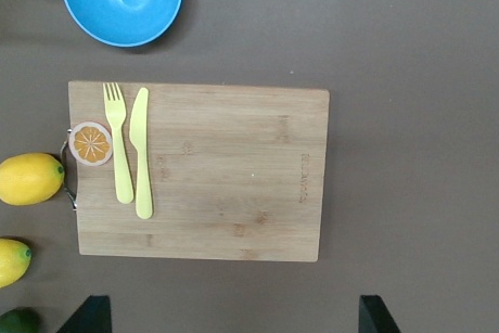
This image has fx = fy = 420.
<question>If this photo were turned upside down, which would then appear higher in it: the green fruit at <12, 331> or the orange at <89, 138>?</question>
<answer>the green fruit</answer>
<question>If the green fruit at <12, 331> were pulled directly toward the orange at <89, 138>, would it move to the right or left in the image?</question>
<answer>right</answer>
<question>If a laser pointer's dot moved from the orange at <89, 138> to the green fruit at <12, 331> on a screen displaying this picture, would it travel left or right?</question>
<answer>left</answer>
<question>Which of the green fruit at <12, 331> or the orange at <89, 138> has the larger y coordinate if y increases downward in the image?</question>
<answer>the green fruit</answer>
